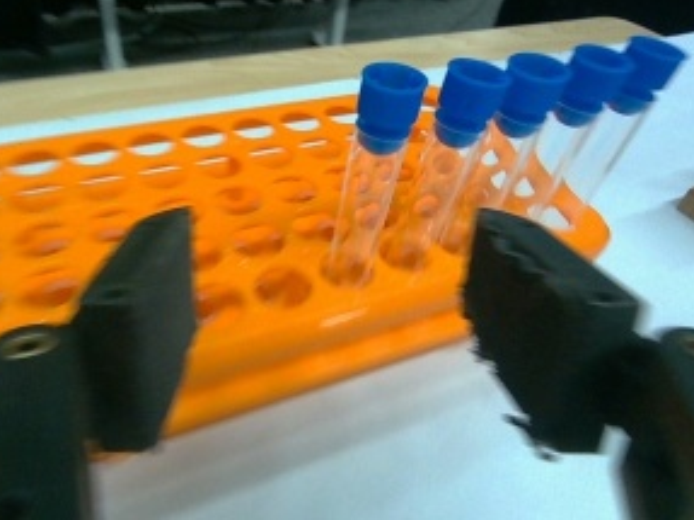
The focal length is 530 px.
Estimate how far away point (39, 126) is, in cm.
30.5
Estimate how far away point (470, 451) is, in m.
0.180
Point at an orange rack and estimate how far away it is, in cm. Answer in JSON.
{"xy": [25, 209], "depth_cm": 18.8}
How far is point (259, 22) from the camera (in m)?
2.056
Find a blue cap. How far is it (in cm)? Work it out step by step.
Position in the image: (395, 81)
Opposite edges: (379, 154), (397, 64)
Apparent size = √((397 - 379)² + (154 - 64)²) = 92 px
True size ≈ 2.4 cm
Depth = focal length · true size / apparent size = 530 · 2.4 / 92 = 13.8 cm
